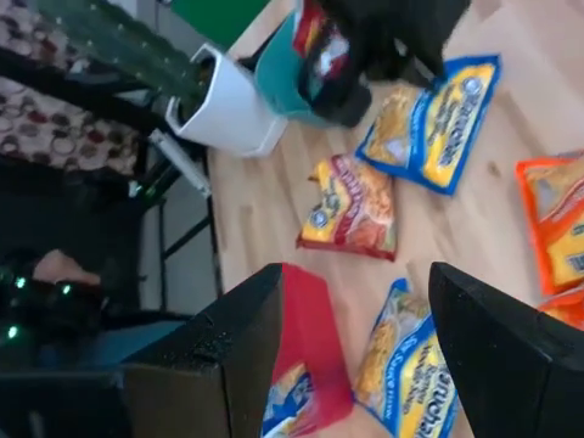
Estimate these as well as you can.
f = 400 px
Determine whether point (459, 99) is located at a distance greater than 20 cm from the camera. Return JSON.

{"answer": true}

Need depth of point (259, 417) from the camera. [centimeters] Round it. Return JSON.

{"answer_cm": 8}

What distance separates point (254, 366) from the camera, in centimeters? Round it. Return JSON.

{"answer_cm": 8}

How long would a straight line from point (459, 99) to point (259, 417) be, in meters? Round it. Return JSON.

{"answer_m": 0.39}

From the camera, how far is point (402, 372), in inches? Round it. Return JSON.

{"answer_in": 14}

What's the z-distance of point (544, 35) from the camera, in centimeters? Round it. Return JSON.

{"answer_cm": 37}

